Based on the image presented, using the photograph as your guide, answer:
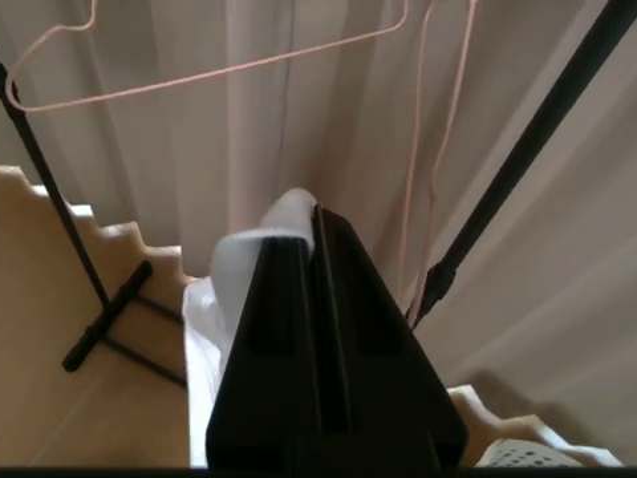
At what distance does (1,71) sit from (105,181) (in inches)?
26.34

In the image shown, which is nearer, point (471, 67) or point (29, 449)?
point (471, 67)

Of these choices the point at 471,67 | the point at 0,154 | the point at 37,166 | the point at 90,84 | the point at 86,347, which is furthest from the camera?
the point at 0,154

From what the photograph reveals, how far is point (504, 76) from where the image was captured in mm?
585

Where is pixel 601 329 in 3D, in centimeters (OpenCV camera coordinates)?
(53.6, 17.3, 86.8)

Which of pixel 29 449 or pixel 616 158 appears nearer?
pixel 616 158

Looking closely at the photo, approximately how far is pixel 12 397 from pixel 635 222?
1.45 metres

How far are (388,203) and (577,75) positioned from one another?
595 mm

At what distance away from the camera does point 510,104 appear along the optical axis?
595 mm

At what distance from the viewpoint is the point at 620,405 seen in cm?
102.5

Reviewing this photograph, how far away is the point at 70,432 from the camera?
3.572 ft

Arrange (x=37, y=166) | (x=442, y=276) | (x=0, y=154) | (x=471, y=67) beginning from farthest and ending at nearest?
(x=0, y=154), (x=37, y=166), (x=471, y=67), (x=442, y=276)

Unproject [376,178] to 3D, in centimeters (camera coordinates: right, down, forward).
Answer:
(10.6, -11.3, 82.4)

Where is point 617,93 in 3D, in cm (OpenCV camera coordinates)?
(38.5, -18.8, 59.3)

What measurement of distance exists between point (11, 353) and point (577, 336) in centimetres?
145.0

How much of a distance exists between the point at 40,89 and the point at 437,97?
955 mm

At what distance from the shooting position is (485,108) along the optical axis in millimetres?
629

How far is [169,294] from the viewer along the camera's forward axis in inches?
53.57

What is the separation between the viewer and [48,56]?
93.4cm

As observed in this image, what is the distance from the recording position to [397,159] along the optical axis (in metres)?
0.79

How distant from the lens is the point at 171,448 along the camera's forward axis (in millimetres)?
1110

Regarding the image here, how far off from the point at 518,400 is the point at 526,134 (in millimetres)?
1020

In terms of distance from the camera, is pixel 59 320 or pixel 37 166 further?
pixel 59 320
